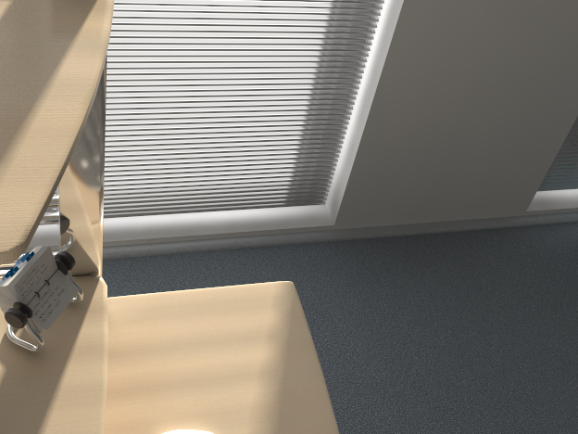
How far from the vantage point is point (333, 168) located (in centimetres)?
281

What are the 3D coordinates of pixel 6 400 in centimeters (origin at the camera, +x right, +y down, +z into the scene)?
(-44, 29, 128)

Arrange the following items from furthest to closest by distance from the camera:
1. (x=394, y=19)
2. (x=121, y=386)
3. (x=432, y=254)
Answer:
1. (x=432, y=254)
2. (x=394, y=19)
3. (x=121, y=386)

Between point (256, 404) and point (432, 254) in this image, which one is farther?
point (432, 254)

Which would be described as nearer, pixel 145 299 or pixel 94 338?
pixel 94 338

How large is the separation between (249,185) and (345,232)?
1.36ft

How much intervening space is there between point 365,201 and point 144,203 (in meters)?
0.76

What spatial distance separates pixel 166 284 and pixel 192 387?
1.14m

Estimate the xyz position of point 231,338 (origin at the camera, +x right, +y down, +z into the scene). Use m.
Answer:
(-0.12, 0.24, 1.64)

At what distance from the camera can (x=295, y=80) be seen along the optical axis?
2.51 metres

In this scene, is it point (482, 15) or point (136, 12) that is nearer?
point (136, 12)

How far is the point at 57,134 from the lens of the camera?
87 centimetres

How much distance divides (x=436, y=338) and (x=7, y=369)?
5.51 feet

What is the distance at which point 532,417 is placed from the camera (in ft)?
8.34

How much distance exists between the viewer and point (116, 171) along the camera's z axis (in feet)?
8.39

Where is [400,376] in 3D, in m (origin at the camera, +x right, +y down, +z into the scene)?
(0.35, 0.50, 2.56)

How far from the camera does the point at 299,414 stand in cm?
154

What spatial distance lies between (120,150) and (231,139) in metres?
0.34

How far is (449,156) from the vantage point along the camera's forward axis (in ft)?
9.28

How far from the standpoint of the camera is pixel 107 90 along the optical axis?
7.69 ft

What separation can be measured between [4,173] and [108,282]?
186 centimetres

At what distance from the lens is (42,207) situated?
79 cm

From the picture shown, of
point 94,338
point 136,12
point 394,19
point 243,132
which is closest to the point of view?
point 94,338
